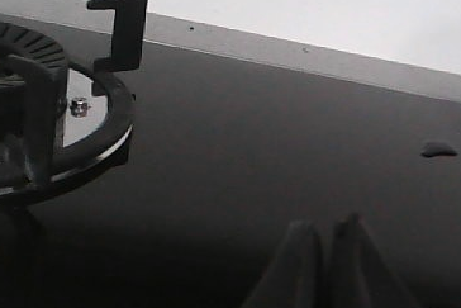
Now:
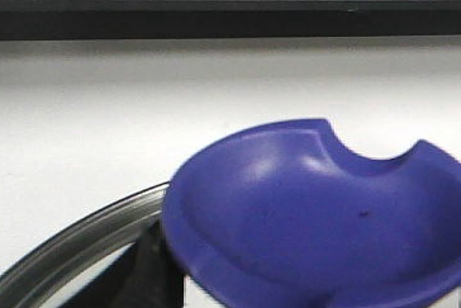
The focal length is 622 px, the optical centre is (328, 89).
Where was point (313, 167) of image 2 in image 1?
out of view
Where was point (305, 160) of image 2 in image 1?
out of view
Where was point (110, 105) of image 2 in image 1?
out of view
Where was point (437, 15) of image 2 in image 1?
out of view
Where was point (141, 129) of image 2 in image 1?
out of view
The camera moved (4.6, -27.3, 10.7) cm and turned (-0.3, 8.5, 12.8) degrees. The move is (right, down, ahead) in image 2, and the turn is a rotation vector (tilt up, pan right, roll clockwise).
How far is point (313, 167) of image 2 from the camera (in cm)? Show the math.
Same point in image 1: out of view, so can't triangulate
Estimated depth ≈ 13.0 cm
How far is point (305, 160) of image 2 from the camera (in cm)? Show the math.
Same point in image 1: out of view, so can't triangulate
Estimated depth ≈ 13.1 cm
